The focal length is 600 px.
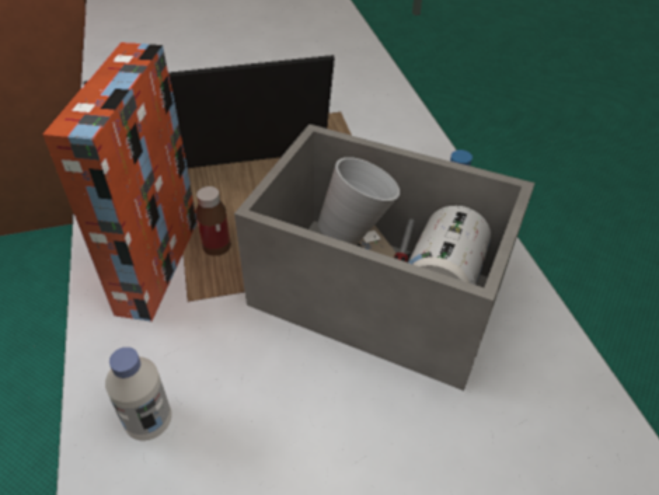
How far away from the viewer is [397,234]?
0.87 m

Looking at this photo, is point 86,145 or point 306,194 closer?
point 86,145

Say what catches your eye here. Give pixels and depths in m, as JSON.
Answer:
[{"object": "cup", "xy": [352, 205], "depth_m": 0.704}, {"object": "box", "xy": [126, 177], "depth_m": 0.659}, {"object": "bottle", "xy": [138, 394], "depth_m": 0.613}]

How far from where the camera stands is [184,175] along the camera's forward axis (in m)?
0.84

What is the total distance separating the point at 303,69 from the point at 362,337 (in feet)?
1.29

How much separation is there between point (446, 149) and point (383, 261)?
0.49 m

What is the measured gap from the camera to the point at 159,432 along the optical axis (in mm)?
673

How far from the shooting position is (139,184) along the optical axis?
2.277 feet

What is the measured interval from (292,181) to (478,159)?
1750mm

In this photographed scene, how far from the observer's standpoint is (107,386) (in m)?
0.62

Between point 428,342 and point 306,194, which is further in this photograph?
point 306,194

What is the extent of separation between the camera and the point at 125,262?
0.71m

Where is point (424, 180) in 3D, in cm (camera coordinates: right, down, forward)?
(12.2, -8.8, 78.3)

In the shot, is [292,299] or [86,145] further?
[292,299]

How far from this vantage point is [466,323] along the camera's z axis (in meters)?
0.65

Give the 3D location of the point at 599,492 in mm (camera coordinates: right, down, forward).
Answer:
(280, 255, 648)

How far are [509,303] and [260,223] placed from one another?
0.36 meters

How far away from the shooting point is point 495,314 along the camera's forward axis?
0.81 metres
